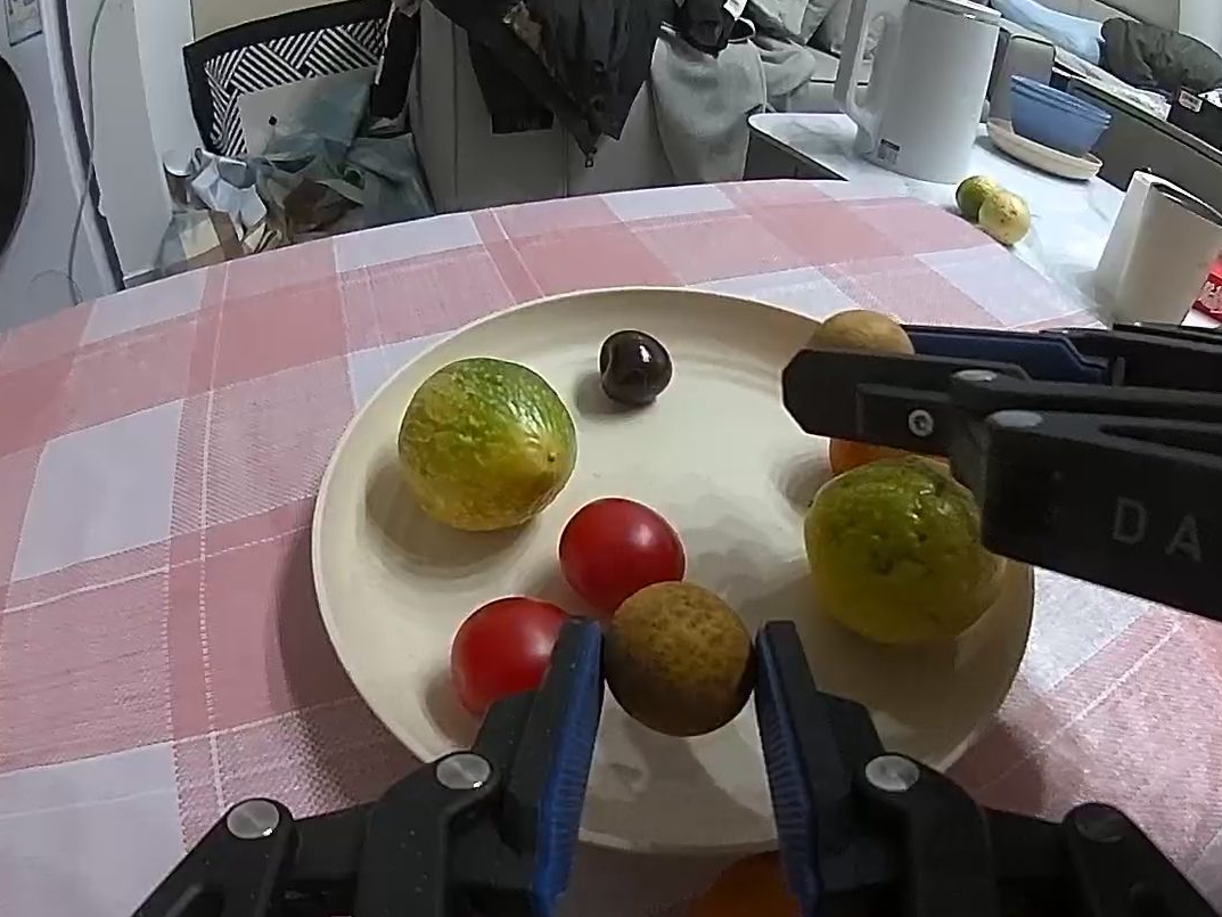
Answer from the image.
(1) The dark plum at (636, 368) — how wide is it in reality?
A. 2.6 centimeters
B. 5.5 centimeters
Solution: A.
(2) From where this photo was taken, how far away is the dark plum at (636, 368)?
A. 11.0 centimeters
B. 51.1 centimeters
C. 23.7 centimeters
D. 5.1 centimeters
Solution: C.
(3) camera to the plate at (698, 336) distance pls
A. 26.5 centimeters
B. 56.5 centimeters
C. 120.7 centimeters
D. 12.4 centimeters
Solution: A.
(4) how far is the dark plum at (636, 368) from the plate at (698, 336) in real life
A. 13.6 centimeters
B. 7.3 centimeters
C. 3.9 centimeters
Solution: C.
